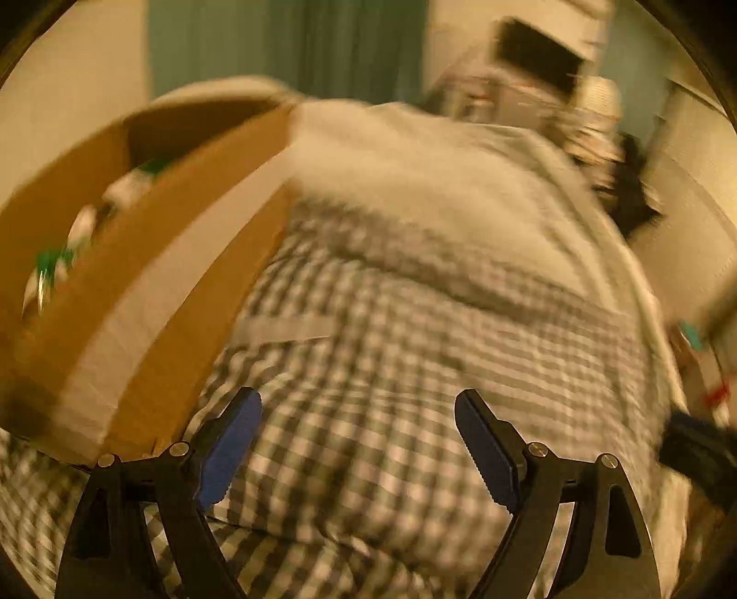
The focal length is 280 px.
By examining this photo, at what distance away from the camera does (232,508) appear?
0.13 metres

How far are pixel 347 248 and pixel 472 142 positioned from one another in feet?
1.42

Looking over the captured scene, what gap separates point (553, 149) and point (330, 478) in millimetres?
719

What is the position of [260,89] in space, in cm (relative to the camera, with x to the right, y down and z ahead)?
(-24.5, -54.7, 49.7)

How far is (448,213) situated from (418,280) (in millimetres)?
97

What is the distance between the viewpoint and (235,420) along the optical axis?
8.3 cm

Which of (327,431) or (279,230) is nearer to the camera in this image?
(327,431)

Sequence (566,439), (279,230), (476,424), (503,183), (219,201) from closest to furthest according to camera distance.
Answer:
(476,424), (219,201), (566,439), (279,230), (503,183)

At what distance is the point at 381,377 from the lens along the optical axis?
21.4cm

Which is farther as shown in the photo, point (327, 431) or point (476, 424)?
point (327, 431)

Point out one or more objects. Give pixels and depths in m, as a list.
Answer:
- brown cardboard box (137, 258): 0.087 m
- checked bedcover (415, 369): 0.220 m

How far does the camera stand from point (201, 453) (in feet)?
0.21

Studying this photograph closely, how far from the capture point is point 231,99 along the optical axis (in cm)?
17.6

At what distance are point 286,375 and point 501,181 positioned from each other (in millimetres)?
438

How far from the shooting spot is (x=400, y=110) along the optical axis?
1.716ft

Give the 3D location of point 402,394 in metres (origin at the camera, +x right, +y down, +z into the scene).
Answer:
(0.032, 0.061, 0.205)

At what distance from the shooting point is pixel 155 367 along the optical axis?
0.12 metres

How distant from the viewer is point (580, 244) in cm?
32.5
